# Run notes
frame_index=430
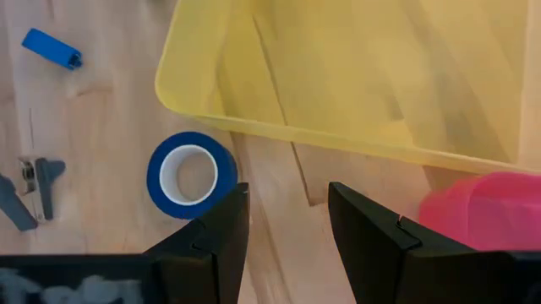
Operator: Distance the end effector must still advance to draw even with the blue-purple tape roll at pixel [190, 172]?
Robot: 10.0 cm.
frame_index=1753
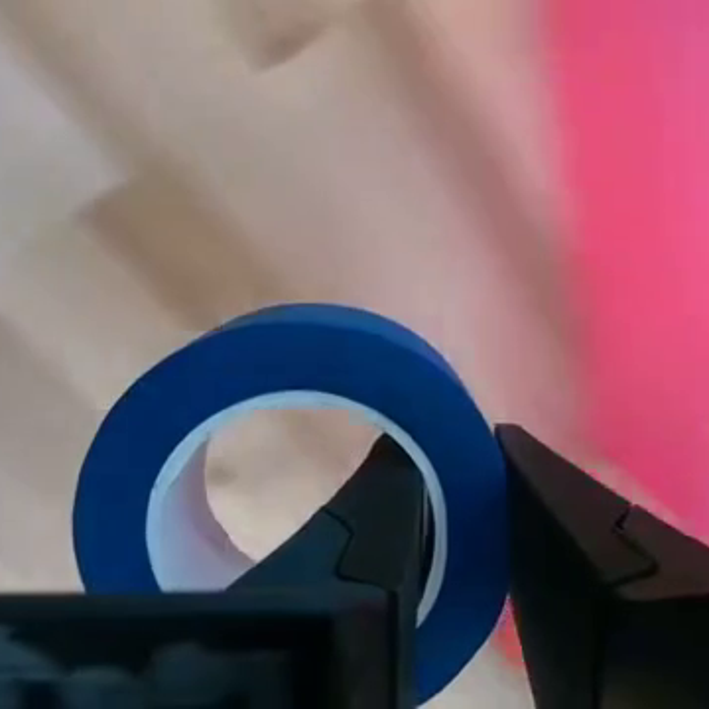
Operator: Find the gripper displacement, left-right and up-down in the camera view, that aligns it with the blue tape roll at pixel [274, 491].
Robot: Left by 4.9 cm, down by 4.7 cm.
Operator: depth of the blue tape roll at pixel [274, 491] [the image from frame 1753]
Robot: 18.4 cm.
